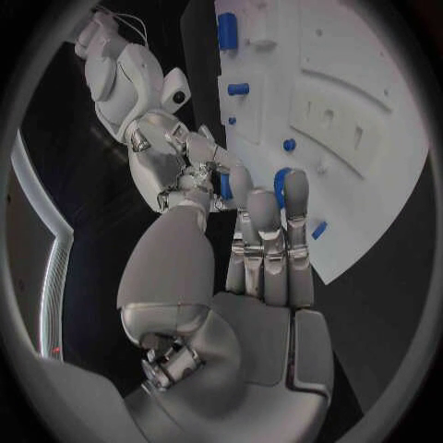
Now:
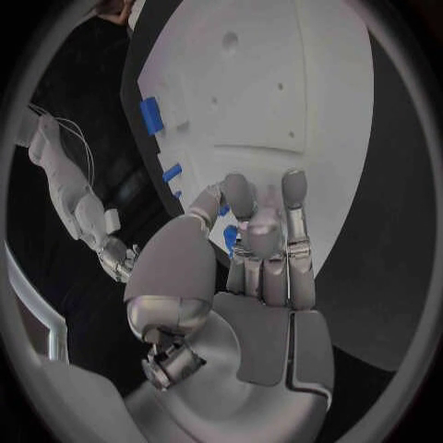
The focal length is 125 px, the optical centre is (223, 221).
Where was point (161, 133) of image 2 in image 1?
[231, 52]
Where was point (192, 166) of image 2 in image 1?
[263, 91]
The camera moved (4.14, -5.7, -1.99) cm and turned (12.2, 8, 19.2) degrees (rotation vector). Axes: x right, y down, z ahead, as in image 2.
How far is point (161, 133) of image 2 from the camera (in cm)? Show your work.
In image 1: (231, 52)
Lens distortion: too large to triangulate
Depth by eye ≈ 22.6 cm
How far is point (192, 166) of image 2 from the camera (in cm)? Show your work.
In image 1: (263, 91)
Lens distortion: too large to triangulate
Depth by eye ≈ 19.9 cm
